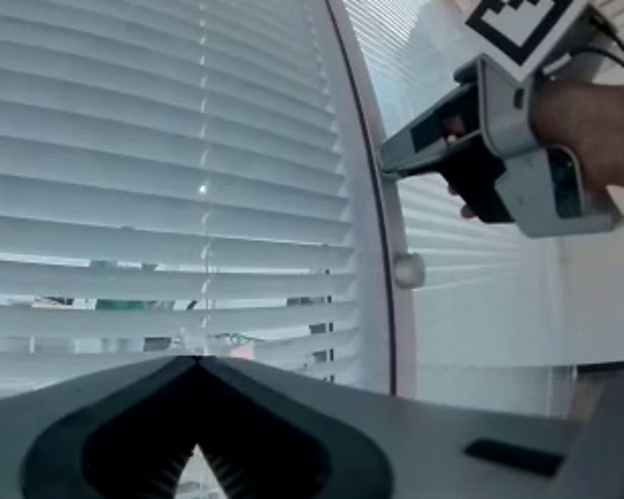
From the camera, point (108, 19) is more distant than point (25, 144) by 3.8 cm.
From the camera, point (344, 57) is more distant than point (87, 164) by 17.2 cm.
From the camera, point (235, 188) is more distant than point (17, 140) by 10.7 cm.
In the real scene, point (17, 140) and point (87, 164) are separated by 4.5 cm, point to point.
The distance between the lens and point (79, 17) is 13.1 cm.
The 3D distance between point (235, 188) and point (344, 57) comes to 21.4 cm.
